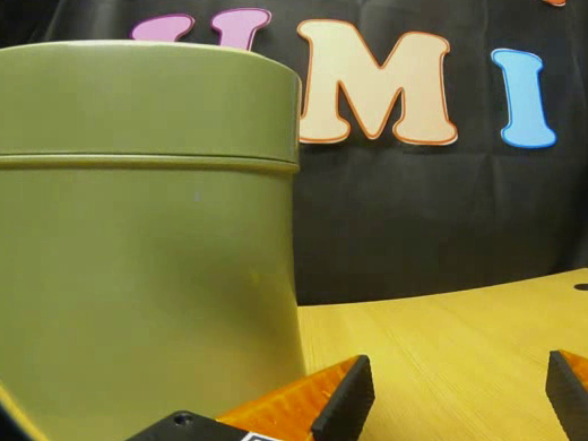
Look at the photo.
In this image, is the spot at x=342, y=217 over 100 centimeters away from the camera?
no
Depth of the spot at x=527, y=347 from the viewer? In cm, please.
roughly 35.9 centimeters
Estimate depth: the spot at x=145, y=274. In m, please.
roughly 0.130 meters
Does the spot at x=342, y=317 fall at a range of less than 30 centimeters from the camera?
no
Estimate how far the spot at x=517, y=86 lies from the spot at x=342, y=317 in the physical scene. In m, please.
roughly 0.667 meters
